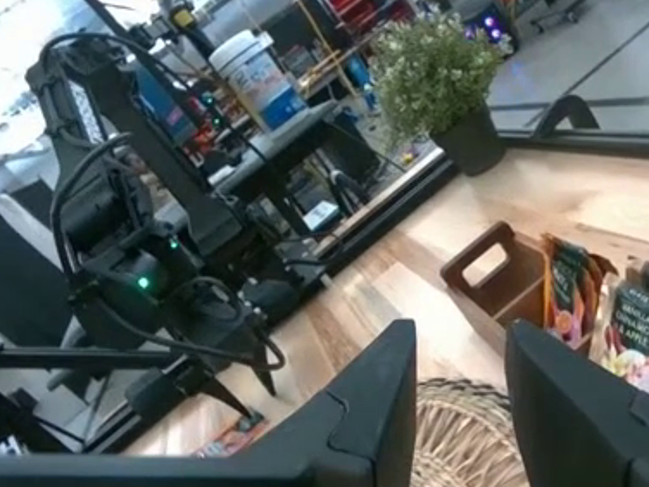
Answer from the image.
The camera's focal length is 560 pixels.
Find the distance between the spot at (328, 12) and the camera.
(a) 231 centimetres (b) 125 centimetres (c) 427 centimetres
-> c
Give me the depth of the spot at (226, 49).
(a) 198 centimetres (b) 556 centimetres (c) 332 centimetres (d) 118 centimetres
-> d
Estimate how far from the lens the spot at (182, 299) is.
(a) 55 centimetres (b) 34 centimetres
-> a
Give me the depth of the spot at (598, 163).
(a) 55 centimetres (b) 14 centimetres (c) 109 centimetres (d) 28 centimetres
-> a
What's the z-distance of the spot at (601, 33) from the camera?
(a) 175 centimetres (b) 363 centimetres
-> b
